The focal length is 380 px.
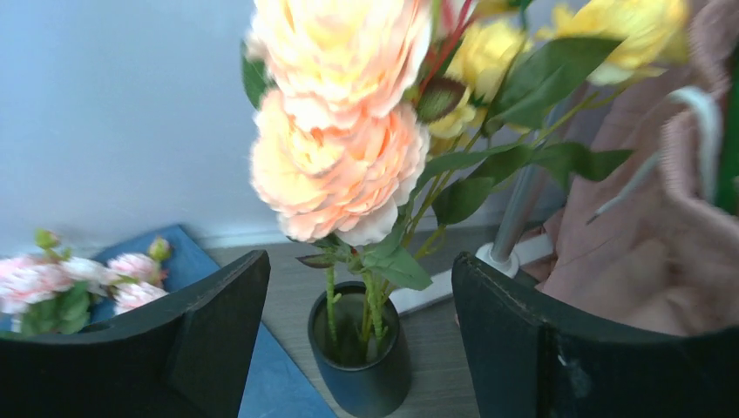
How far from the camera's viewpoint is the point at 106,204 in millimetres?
521

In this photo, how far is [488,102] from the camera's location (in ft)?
0.657

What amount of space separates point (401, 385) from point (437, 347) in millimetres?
114

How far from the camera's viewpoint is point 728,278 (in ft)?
0.377

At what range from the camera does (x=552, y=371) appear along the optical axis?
0.071 metres

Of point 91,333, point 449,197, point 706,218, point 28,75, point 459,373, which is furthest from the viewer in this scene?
point 459,373

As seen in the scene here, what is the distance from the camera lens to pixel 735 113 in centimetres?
19.0

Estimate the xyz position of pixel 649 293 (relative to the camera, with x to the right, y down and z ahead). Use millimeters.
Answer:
(118, 33, 154)

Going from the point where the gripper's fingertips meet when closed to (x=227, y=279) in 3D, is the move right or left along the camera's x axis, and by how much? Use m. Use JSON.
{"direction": "left", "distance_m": 0.037}

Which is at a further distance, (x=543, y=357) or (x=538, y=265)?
(x=538, y=265)

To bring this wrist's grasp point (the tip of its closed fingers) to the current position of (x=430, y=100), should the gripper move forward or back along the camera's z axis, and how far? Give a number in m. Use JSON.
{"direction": "forward", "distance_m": 0.031}

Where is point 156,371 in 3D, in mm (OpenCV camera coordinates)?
(-39, 30, 70)

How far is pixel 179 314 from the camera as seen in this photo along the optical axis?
82mm

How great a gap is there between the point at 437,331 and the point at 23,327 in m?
0.510

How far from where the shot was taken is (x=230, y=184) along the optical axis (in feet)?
1.651

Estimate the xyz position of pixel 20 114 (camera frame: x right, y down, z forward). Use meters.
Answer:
(-0.363, -0.104, 0.393)

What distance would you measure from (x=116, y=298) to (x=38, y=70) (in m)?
0.292

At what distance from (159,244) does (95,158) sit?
14.2 centimetres

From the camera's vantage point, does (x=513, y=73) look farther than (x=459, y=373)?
No

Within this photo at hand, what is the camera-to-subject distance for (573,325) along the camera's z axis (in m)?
0.074

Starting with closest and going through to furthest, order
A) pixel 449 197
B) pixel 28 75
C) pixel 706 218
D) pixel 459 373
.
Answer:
pixel 706 218 < pixel 449 197 < pixel 28 75 < pixel 459 373

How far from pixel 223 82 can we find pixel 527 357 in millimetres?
379

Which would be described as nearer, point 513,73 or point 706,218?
point 706,218

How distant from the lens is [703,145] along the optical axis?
181 millimetres

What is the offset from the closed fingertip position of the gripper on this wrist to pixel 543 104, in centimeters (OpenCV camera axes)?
(9.1, -7.2, 3.6)

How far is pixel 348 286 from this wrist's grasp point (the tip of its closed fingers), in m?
0.160

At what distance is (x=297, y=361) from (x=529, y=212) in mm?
331
